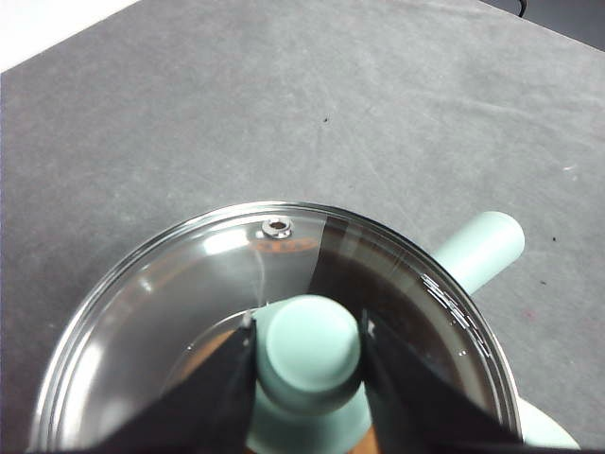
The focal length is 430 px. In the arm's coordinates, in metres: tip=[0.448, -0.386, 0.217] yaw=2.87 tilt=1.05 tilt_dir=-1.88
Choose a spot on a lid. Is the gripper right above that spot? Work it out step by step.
Lid: pixel (156, 316)
Where the gripper would land: (312, 330)
Gap right in the picture ~ -0.061 m
Gap up in the picture ~ 0.028 m
Picture right, in the arm's axes = (cos(yaw), sin(yaw)) = (cos(2.87), sin(2.87)) = (-0.963, 0.268)
Picture up, in the arm's axes = (-sin(yaw), cos(yaw)) = (-0.268, -0.963)
Move = gap right * picture right + gap up * picture up = -0.061 * (-0.963, 0.268) + 0.028 * (-0.268, -0.963) = (0.051, -0.043) m
Goal = tip + move = (0.448, -0.386) + (0.051, -0.043) = (0.499, -0.429) m
Length of the move = sqrt(0.051**2 + (-0.043)**2) = 0.067 m
Lined up (within 0.02 m)? 0.067 >= 0.02, so no
